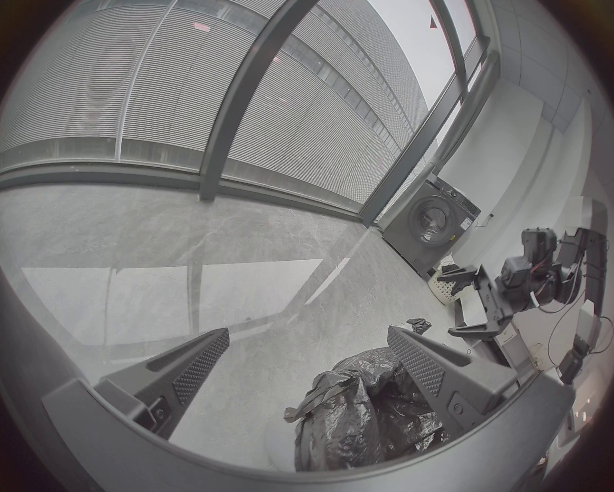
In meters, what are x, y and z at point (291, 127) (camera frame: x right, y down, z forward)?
(-0.075, -0.597, 0.730)

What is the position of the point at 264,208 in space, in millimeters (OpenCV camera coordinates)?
(-221, -194, 841)

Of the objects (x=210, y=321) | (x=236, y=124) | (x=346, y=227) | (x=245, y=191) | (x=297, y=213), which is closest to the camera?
(x=210, y=321)

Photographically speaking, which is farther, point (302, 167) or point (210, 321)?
point (302, 167)

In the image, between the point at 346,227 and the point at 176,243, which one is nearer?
the point at 176,243

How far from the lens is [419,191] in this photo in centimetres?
136.1

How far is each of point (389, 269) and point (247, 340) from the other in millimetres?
1050

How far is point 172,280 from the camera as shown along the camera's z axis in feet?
1.093

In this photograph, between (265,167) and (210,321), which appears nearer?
(210,321)

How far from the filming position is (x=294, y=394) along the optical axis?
28.4 centimetres

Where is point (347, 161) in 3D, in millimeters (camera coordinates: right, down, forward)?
(291, -602, 1098)

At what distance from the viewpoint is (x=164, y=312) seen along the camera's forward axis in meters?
0.271

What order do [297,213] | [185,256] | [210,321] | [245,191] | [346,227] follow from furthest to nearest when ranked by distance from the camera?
[346,227] → [297,213] → [245,191] → [185,256] → [210,321]

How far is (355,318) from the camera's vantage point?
0.565m

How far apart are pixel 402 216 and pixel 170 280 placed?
1778mm

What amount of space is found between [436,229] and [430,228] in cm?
6.2

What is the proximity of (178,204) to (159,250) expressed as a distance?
252 millimetres

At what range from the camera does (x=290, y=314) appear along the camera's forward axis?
1.470 ft

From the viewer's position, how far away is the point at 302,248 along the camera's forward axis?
73.9cm

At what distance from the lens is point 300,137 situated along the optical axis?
0.798 m

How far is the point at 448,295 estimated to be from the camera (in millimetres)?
1141

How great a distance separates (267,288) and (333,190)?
3.298ft

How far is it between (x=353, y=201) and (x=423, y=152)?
0.842m
